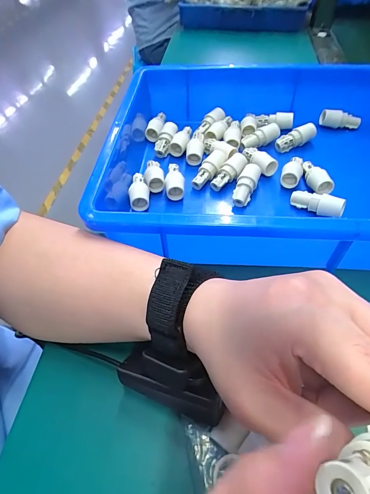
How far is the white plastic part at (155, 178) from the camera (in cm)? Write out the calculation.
Endpoints: (151, 160), (155, 193)
Real span ≈ 3.9 cm
Span in pixels = √((155 − 151)² + (193 − 160)²) = 33 px
Focal length ≈ 310 px
Distance = focal length × real span ÷ span in pixels = 310 × 3.9 ÷ 33 = 36.6 cm
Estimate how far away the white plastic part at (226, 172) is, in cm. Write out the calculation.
Endpoints: (242, 154), (215, 191)
Real span ≈ 5.3 cm
Span in pixels = √((242 − 215)² + (191 − 154)²) = 46 px
Distance = focal length × real span ÷ span in pixels = 310 × 5.3 ÷ 46 = 35.7 cm
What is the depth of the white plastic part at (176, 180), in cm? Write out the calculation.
Endpoints: (174, 163), (174, 201)
Real span ≈ 4.3 cm
Span in pixels = 201 − 163 = 38 px
Distance = focal length × real span ÷ span in pixels = 310 × 4.3 ÷ 38 = 35.1 cm
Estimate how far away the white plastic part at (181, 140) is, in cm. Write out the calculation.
Endpoints: (186, 126), (174, 157)
Real span ≈ 4.3 cm
Span in pixels = √((186 − 174)² + (157 − 126)²) = 33 px
Distance = focal length × real span ÷ span in pixels = 310 × 4.3 ÷ 33 = 40.4 cm
